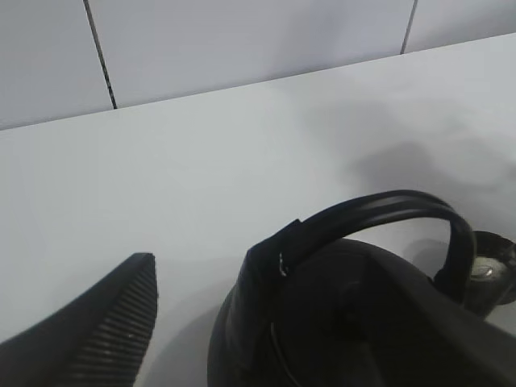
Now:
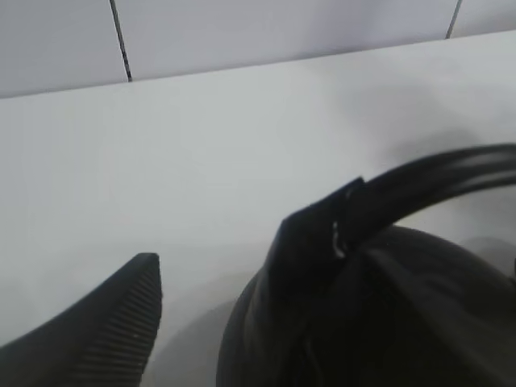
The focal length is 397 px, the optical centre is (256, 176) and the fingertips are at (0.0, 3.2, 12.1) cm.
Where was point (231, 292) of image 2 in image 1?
[217, 298]
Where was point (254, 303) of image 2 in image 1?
[231, 309]
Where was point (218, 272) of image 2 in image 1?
[205, 281]
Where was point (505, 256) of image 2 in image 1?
[441, 255]
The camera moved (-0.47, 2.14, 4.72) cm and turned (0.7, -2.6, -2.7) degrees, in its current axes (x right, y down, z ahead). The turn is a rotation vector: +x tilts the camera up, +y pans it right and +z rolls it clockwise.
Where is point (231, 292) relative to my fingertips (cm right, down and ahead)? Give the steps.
In image 1: (217, 298)
Lens distortion: small
With the camera's turn undone = (217, 298) rotated by (-0.7, 2.6, 2.7) degrees = (229, 301)
Parallax in y = 301 - 292 = 9 px, too small to triangulate
Depth ≈ 24.9 cm
Right of the camera = (x - centre x) × depth / focal length = (231 - 256) × 24.9 / 397 = -1.6 cm
Down from the camera = (y - centre y) × depth / focal length = (292 - 176) × 24.9 / 397 = 7.3 cm
From the fingertips = (right, down, depth) - fingertips = (-1.6, 7.3, 24.9) - (0.0, 3.2, 12.1) = (-1.6, 4.1, 12.8) cm
Between the fingers? no
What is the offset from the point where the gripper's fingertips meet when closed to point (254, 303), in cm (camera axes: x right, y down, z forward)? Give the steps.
In image 1: (231, 309)
Lens distortion: small
With the camera's turn undone = (231, 309) rotated by (-0.7, 2.6, 2.7) degrees = (243, 313)
Parallax in x = 243 - 254 = -11 px
Pixels from centre = 243 - 256 = -13 px
Depth = (focal length × move right - pixels from centre × move ahead) / parallax = (397 × (-0.47) - (-13) × 4.72) / (-11) = (-186.59 - (-61.36)) / (-11) = -125.23 / (-11) = 11.4 cm
Right of the camera = (x - centre x) × depth / focal length = (254 - 256) × 11.4 / 397 = -0.1 cm
Down from the camera = (y - centre y) × depth / focal length = (303 - 176) × 11.4 / 397 = 3.6 cm
From the fingertips = (right, down, depth) - fingertips = (-0.1, 3.6, 11.4) - (0.0, 3.2, 12.1) = (-0.1, 0.4, -0.7) cm
Between the fingers? yes
